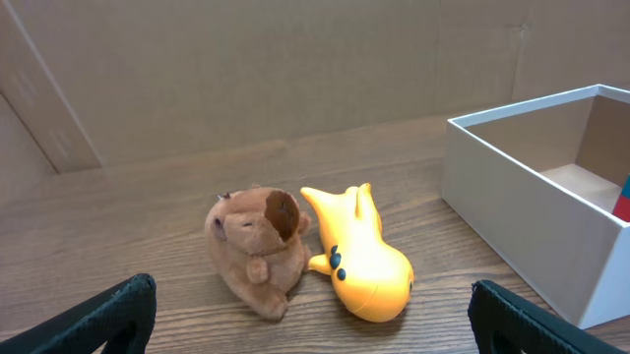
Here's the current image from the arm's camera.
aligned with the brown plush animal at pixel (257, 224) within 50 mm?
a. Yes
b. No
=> b.
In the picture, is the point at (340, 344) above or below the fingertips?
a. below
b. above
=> a.
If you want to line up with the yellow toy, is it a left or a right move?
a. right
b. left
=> a.
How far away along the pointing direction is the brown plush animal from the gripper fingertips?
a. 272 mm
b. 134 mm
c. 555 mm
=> b.
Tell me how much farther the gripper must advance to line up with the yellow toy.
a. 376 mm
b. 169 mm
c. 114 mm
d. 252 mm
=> c.
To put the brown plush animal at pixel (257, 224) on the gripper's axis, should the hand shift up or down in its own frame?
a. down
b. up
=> a.
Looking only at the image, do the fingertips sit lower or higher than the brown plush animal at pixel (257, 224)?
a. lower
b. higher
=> a.
